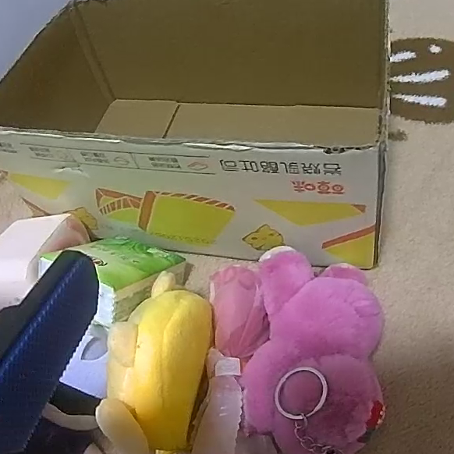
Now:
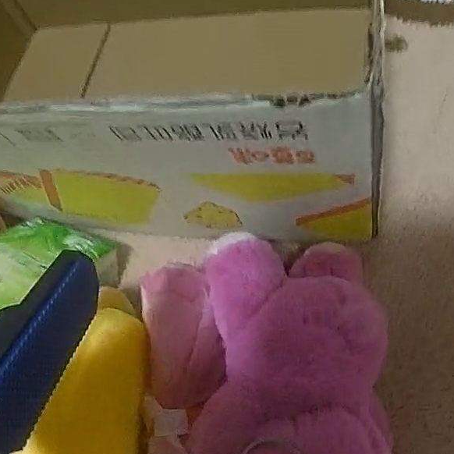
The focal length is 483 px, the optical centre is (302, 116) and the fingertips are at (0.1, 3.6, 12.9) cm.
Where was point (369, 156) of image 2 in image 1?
[376, 191]
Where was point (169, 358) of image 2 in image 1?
[230, 324]
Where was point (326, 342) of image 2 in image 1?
[343, 311]
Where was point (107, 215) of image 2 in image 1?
[182, 236]
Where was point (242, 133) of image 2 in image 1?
[302, 170]
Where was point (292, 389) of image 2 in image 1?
[317, 339]
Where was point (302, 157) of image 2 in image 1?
[335, 189]
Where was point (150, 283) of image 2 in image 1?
[219, 277]
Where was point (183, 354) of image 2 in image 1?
[240, 323]
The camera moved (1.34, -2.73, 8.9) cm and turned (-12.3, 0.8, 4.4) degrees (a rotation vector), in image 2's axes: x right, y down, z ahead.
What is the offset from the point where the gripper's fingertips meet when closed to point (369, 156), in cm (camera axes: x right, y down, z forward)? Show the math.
Same point in image 1: (376, 191)
Lens distortion: small
With the camera's turn undone = (376, 191) rotated by (12.3, -0.8, -4.4) degrees = (370, 81)
Disparity in y = 81 - 156 = -75 px
Pixels from centre = 81 - 116 = -35 px
Depth = (focal length · move down - pixels from centre · move ahead) / disparity = (483 · (-2.73) - (-35) · 8.9) / (-75) = (-1318.59 - (-311.5)) / (-75) = -1007.09 / (-75) = 13.4 cm
Right of the camera = (x - centre x) · depth / focal length = (369 - 302) · 13.4 / 483 = 1.9 cm
Down from the camera = (y - centre y) · depth / focal length = (156 - 116) · 13.4 / 483 = 1.1 cm
Offset = (right, down, depth) - fingertips = (1.9, 1.1, 13.4) - (0.1, 3.6, 12.9) = (1.8, -2.5, 0.5) cm
Between the fingers? no
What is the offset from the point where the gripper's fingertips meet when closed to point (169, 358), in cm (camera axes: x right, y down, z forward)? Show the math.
Same point in image 1: (230, 324)
Lens distortion: large, but it has little effect on this depth
With the camera's turn undone = (230, 324) rotated by (12.3, -0.8, -4.4) degrees = (239, 215)
Disparity in y = 215 - 358 = -143 px
Pixels from centre = 215 - 116 = 99 px
Depth = (focal length · move down - pixels from centre · move ahead) / disparity = (483 · (-2.73) - 99 · 8.9) / (-143) = (-1318.59 - 881.1) / (-143) = -2199.69 / (-143) = 15.4 cm
Right of the camera ≈ -4.8 cm
Down from the camera ≈ 8.8 cm
Offset = (right, down, depth) - fingertips = (-4.8, 8.8, 15.4) - (0.1, 3.6, 12.9) = (-4.9, 5.2, 2.5) cm
Between the fingers? no
